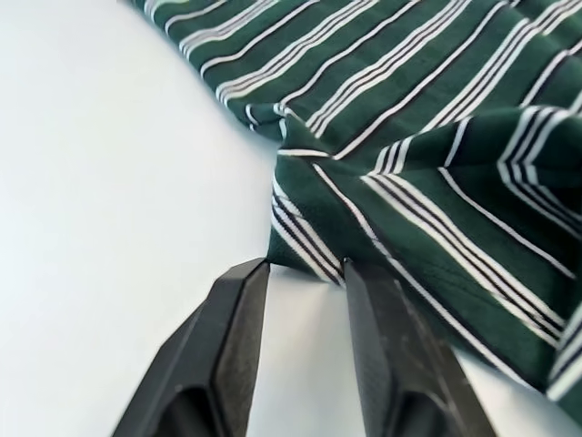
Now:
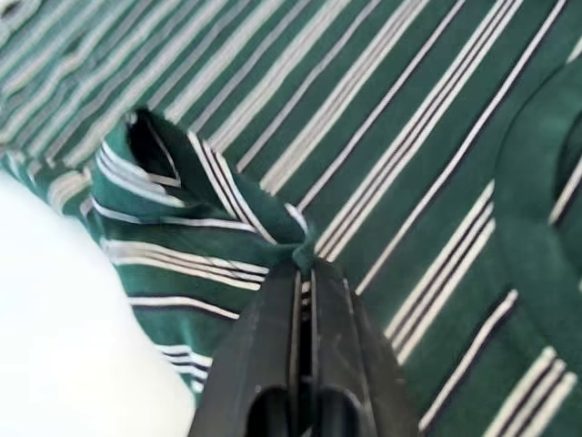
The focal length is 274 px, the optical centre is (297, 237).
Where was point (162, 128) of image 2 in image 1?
moved
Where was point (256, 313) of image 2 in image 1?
on the gripper
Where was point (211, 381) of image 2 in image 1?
on the gripper
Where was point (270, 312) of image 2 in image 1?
on the gripper
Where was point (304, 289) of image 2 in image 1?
on the gripper
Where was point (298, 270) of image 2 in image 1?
on the gripper
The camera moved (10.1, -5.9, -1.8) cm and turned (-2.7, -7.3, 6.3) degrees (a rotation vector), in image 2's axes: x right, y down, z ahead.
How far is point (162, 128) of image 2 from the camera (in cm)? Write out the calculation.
Match in image 1: it moved, so can't triangulate
Depth by eye ≈ 10.4 cm
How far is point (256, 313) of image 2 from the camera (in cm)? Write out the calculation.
Match in image 1: it moves with the camera, so can't triangulate
Depth by eye ≈ 6.9 cm
